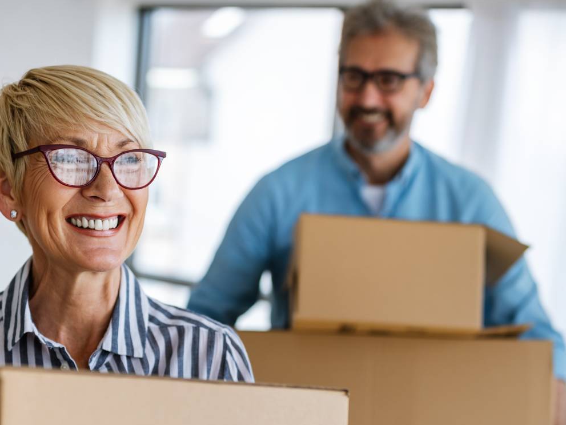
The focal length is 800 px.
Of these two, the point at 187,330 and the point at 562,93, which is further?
the point at 562,93

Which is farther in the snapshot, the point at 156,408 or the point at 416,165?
the point at 416,165

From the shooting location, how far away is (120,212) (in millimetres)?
953

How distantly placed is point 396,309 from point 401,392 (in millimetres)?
125

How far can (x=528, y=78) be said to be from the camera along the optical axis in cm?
320

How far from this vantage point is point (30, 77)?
0.97 metres

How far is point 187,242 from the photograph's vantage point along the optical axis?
4.19m

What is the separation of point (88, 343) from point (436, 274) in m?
0.54

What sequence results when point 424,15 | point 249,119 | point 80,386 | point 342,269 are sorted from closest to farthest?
point 80,386, point 342,269, point 424,15, point 249,119

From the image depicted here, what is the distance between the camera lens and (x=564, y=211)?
321cm

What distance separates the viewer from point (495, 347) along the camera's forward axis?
3.90ft

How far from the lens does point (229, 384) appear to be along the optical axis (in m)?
0.67

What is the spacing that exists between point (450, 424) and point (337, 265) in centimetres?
28

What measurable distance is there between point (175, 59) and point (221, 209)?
82 centimetres

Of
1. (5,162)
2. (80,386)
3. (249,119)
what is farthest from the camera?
(249,119)

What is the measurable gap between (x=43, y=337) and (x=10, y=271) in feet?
10.5

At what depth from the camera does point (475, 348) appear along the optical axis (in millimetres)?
1189

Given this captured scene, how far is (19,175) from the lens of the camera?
3.16ft

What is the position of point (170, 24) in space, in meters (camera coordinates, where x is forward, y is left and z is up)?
(4.12, 0.58, 0.97)

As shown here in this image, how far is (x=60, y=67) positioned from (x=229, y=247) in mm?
715

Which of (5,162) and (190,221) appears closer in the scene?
(5,162)

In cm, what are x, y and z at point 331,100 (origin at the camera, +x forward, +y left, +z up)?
(379, -23, 52)

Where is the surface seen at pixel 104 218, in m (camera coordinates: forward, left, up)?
(0.94, 0.21, -0.01)
